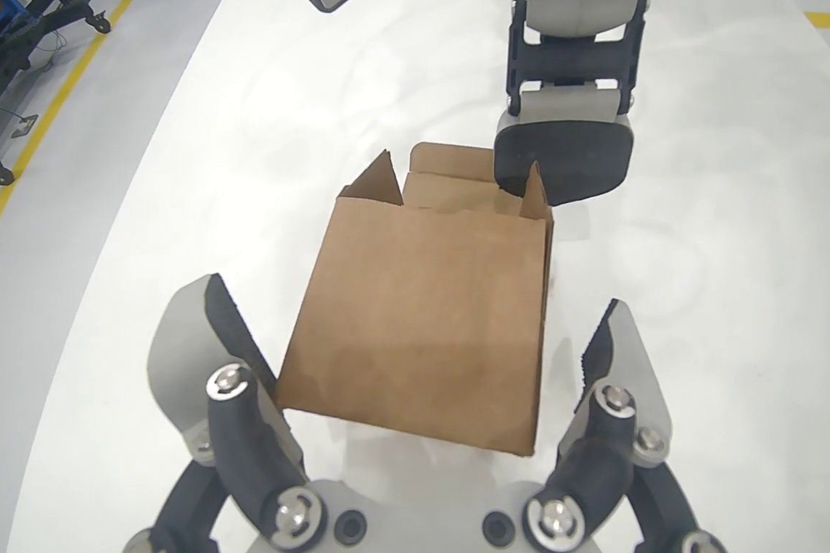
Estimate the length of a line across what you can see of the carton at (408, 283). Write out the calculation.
True size ≈ 7.6 cm
Opposite edges: (315, 264), (545, 311)
Size in the image = √((545 - 315)² + (311 - 264)²) = 235 px
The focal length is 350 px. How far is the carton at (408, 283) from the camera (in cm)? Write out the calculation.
Depth = focal length · true size / size in the image = 350 · 7.6 / 235 = 11.3 cm
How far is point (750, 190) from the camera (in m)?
0.213
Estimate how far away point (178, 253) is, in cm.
23.1
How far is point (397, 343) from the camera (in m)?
0.102
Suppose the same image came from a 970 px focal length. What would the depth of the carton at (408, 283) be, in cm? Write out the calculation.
Depth = focal length · true size / size in the image = 970 · 7.6 / 235 = 31.4 cm
